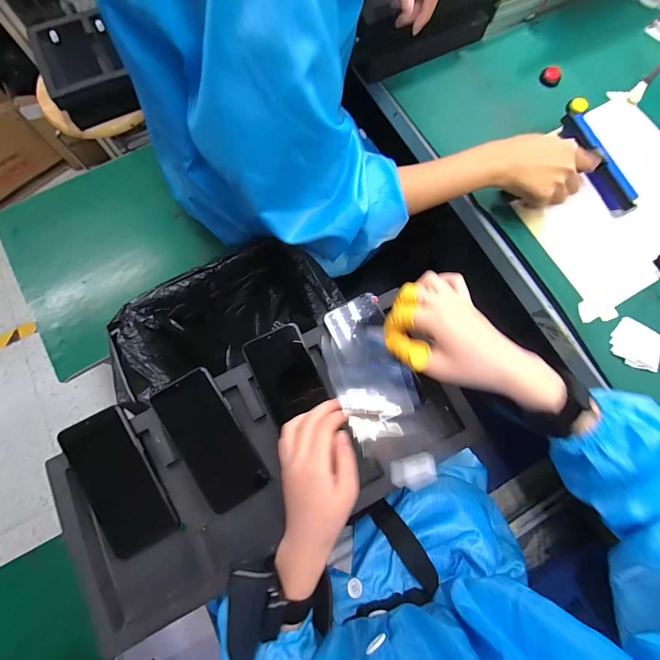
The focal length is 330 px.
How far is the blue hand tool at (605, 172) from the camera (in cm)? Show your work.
Opposite edges: (565, 115), (629, 211)
Real size across the line of sight ≈ 17.2 cm
Apparent size = √((629 − 565)² + (211 − 115)²) = 115 px
Distance from the camera = focal length × real size ÷ apparent size = 330 × 17.2 ÷ 115 = 49.4 cm
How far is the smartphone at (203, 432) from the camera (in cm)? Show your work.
Opposite edges: (175, 381), (246, 500)
Real size across the line of sight ≈ 17.0 cm
Apparent size = √((246 − 175)² + (500 − 381)²) = 139 px
Distance from the camera = focal length × real size ÷ apparent size = 330 × 17.0 ÷ 139 = 40.4 cm
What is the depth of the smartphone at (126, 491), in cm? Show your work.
Opposite edges: (86, 418), (151, 545)
Real size across the line of sight ≈ 16.7 cm
Apparent size = √((151 − 86)² + (545 − 418)²) = 143 px
Distance from the camera = focal length × real size ÷ apparent size = 330 × 16.7 ÷ 143 = 38.5 cm
